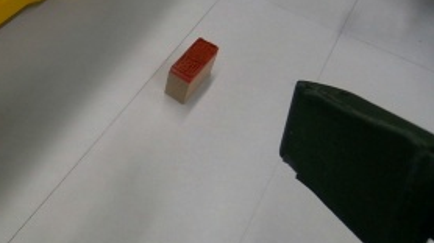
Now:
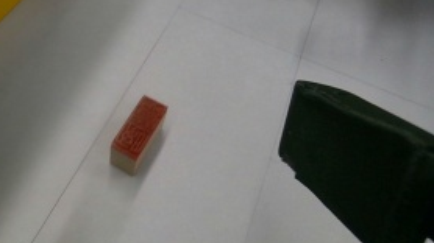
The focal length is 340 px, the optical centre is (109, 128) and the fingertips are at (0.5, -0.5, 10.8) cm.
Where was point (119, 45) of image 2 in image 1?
[178, 7]
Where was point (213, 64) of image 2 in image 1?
[259, 30]
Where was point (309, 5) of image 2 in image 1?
out of view
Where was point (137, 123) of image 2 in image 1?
[193, 55]
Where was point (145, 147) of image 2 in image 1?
[198, 75]
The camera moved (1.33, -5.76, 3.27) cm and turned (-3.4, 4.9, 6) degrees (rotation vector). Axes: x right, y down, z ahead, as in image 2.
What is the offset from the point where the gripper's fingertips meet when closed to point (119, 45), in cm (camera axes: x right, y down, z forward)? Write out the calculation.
Match in image 1: (178, 7)
Lens distortion: small
Without the rotation = (178, 7) rotated by (3.4, -4.9, -6) degrees = (135, -20)
Parallax in y = -20 - 45 = -65 px
Pixels from centre = -20 - 128 = -148 px
Depth = (focal length * move down - pixels from centre * move ahead) / parallax = (340 * (-5.76) - (-148) * 3.27) / (-65) = (-1958.4 - (-483.96)) / (-65) = -1474.44 / (-65) = 22.7 cm
Right of the camera = (x - centre x) * depth / focal length = (119 - 109) * 22.7 / 340 = 0.7 cm
Down from the camera = (y - centre y) * depth / focal length = (45 - 128) * 22.7 / 340 = -5.5 cm
Offset = (right, down, depth) - fingertips = (0.7, -5.5, 22.7) - (0.5, -0.5, 10.8) = (0.2, -5.0, 11.9) cm
Between the fingers? no
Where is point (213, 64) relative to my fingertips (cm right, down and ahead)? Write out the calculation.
Match in image 1: (259, 30)
Lens distortion: small
Without the rotation = (259, 30) rotated by (3.4, -4.9, -6) degrees = (216, -2)
Parallax in y = -2 - 64 = -66 px
Pixels from centre = -2 - 128 = -130 px
Depth = (focal length * move down - pixels from centre * move ahead) / parallax = (340 * (-5.76) - (-130) * 3.27) / (-66) = (-1958.4 - (-425.1)) / (-66) = -1533.3 / (-66) = 23.2 cm
Right of the camera = (x - centre x) * depth / focal length = (213 - 109) * 23.2 / 340 = 7.1 cm
Down from the camera = (y - centre y) * depth / focal length = (64 - 128) * 23.2 / 340 = -4.4 cm
Offset = (right, down, depth) - fingertips = (7.1, -4.4, 23.2) - (0.5, -0.5, 10.8) = (6.6, -3.9, 12.4) cm
Between the fingers? no
